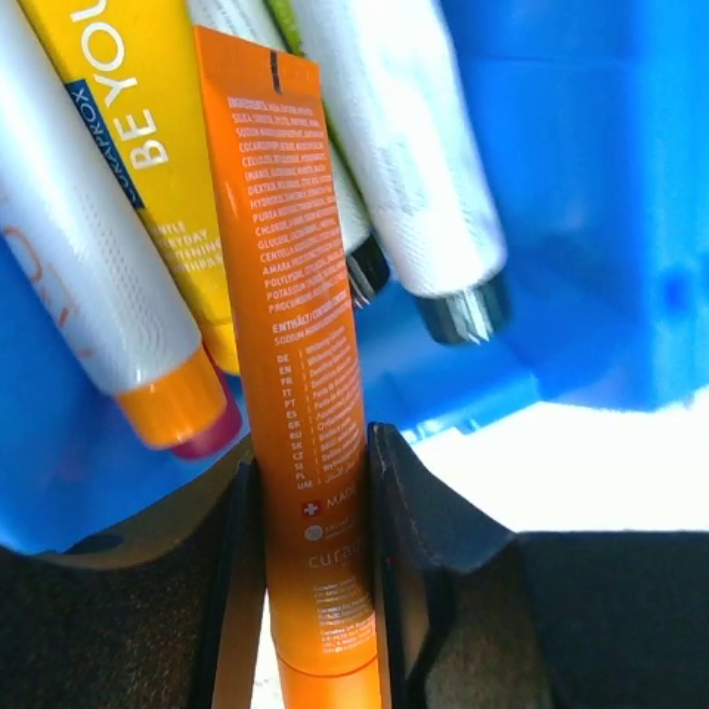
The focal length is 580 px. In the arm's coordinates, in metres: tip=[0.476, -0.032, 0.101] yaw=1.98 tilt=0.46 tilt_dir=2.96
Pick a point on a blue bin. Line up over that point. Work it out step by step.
Blue bin: at (638, 124)
Where the gripper would land: (323, 434)
Gap right in the image: about 0.051 m
Gap up in the image: about 0.076 m
Image right, in the arm's axes = (cos(yaw), sin(yaw)) = (cos(1.98), sin(1.98)) = (-0.398, 0.917)
Image up, in the arm's axes = (-sin(yaw), cos(yaw)) = (-0.917, -0.398)
Move = gap right * image right + gap up * image up = 0.051 * (-0.398, 0.917) + 0.076 * (-0.917, -0.398) = (-0.090, 0.017) m
New position = tip + move = (0.476, -0.032) + (-0.090, 0.017) = (0.386, -0.015) m
Distance to move = sqrt((-0.090)^2 + 0.017^2) = 0.092 m
Lined up already (within 0.02 m)? 0.092 >= 0.02, so no
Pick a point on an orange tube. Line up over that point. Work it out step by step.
Orange tube: at (284, 259)
Where the gripper would land: (323, 434)
Gap right in the image: about -0.012 m
Gap up in the image: about 0.056 m
Image right, in the arm's axes = (cos(yaw), sin(yaw)) = (cos(1.98), sin(1.98)) = (-0.398, 0.917)
Image up, in the arm's axes = (-sin(yaw), cos(yaw)) = (-0.917, -0.398)
Move = gap right * image right + gap up * image up = -0.012 * (-0.398, 0.917) + 0.056 * (-0.917, -0.398) = (-0.047, -0.033) m
New position = tip + move = (0.476, -0.032) + (-0.047, -0.033) = (0.429, -0.065) m
Distance to move = sqrt((-0.047)^2 + (-0.033)^2) = 0.057 m
Lined up already (within 0.02 m)? 0.057 >= 0.02, so no
